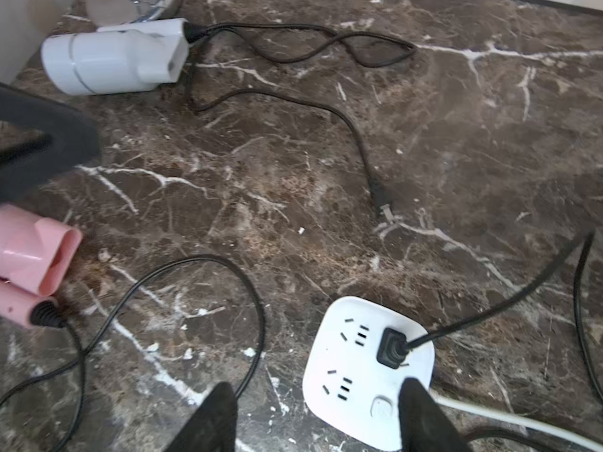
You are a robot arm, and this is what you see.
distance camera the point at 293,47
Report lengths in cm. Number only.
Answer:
40.9
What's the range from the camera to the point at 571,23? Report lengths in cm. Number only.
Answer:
35.1
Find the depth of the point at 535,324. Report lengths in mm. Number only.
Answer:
268
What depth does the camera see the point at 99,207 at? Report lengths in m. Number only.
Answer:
0.385
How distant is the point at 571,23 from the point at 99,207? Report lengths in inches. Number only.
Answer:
23.7
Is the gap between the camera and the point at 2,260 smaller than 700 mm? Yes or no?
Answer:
yes
